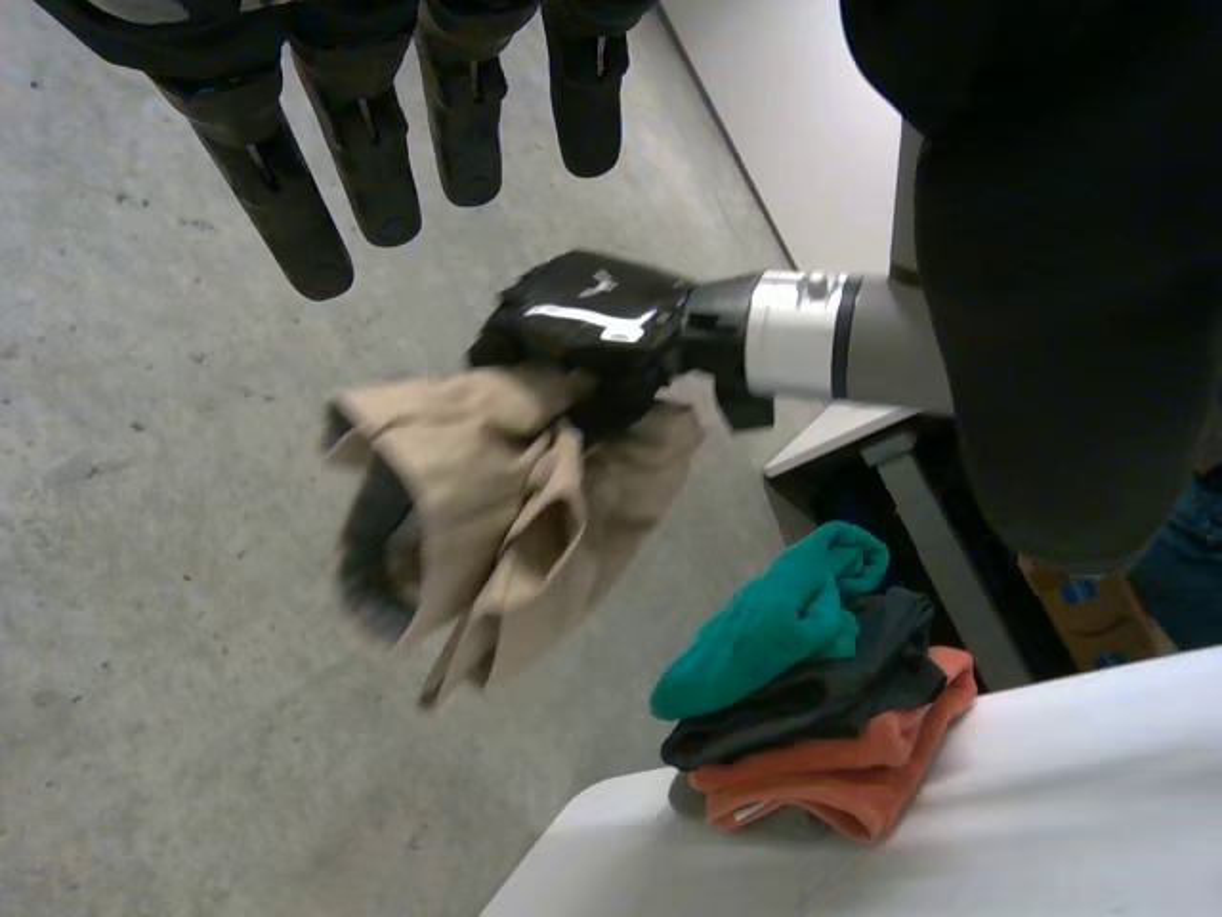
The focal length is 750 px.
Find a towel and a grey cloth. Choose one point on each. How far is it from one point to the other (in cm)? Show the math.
Towel: at (787, 619), depth ≈ 57.5 cm
Grey cloth: at (825, 698), depth ≈ 57.2 cm
Offset in the image plane ≈ 6.6 cm
Depth offset = 57.5 - 57.2 = 0.3 cm
Straight-line distance = √(offset in the image plane² + depth offset²) = √(6.6² + 0.3²) = 6.6 cm
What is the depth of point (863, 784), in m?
0.573
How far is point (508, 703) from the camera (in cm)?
92.3
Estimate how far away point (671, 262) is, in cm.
185.6
